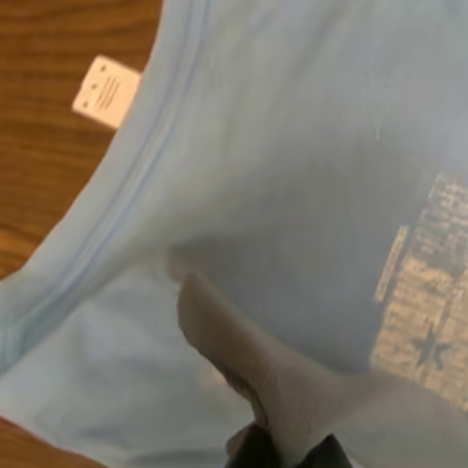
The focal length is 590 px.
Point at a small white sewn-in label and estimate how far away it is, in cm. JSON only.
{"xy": [108, 85], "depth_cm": 25.8}
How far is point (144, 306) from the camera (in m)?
0.253
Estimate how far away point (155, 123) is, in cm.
25.7
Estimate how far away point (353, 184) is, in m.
0.256
